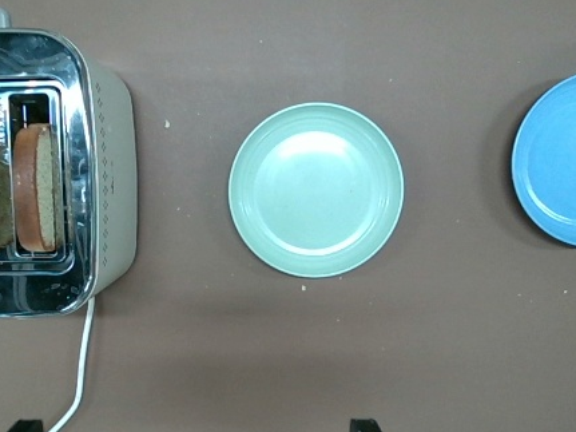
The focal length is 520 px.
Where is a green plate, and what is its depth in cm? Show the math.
Position in the image: (317, 189)
Opposite edges: (316, 103), (316, 277)
Span in the image = 277 − 103 = 174 px
Physical span ≈ 19.8 cm
Distance = focal length × physical span ÷ span in the image = 520 × 19.8 ÷ 174 = 59.2 cm
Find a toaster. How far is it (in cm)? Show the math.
Position in the image: (3, 78)
Opposite edges: (21, 28), (33, 314)
Span in the image = √((33 − 21)² + (314 − 28)²) = 286 px
Physical span ≈ 24.3 cm
Distance = focal length × physical span ÷ span in the image = 520 × 24.3 ÷ 286 = 44.2 cm
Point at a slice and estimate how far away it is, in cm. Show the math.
Position in the image: (32, 147)
Opposite edges: (32, 123), (35, 252)
Span in the image = √((35 − 32)² + (252 − 123)²) = 129 px
Physical span ≈ 10.3 cm
Distance = focal length × physical span ÷ span in the image = 520 × 10.3 ÷ 129 = 41.5 cm
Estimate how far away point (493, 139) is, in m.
0.597
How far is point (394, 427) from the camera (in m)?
0.641
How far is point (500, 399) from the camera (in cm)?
63.2
